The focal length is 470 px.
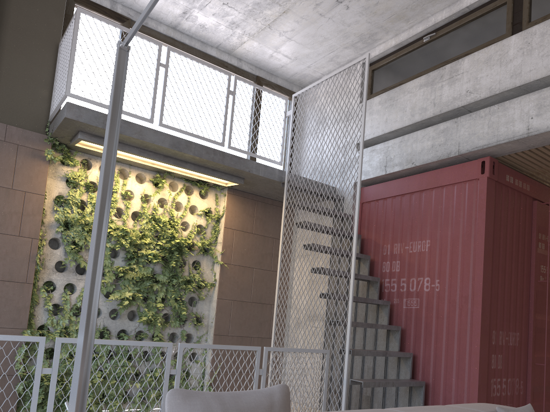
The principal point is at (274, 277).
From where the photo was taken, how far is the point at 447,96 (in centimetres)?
542

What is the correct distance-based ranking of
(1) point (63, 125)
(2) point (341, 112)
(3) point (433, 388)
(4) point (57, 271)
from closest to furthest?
(1) point (63, 125), (3) point (433, 388), (4) point (57, 271), (2) point (341, 112)

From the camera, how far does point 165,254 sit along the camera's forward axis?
20.1 ft

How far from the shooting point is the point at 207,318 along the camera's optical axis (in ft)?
21.7

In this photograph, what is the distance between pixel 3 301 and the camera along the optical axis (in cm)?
505

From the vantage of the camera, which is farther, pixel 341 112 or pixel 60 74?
pixel 341 112

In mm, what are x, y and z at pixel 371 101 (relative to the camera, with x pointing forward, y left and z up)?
(6417, -1314, 2390)

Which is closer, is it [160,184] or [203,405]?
[203,405]

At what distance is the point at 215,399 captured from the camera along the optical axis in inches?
68.2

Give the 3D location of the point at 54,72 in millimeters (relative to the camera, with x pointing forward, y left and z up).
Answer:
(5429, 2541, 2357)

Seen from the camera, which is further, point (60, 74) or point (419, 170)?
point (419, 170)

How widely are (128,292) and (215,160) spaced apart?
1.96 metres

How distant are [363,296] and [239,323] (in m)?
1.82

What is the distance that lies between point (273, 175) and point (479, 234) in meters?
2.62

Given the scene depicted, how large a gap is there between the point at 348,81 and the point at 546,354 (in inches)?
179

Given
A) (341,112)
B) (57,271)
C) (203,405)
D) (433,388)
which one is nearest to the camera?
(203,405)

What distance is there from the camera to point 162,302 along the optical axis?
6.34 meters

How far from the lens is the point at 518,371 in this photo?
5.31 metres

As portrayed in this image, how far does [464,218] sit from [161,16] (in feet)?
15.3

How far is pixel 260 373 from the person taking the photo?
14.6 feet

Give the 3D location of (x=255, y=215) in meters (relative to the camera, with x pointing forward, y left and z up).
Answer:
(6.94, 0.28, 0.91)

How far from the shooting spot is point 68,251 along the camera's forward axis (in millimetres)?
5553

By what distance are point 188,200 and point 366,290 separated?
2.70m
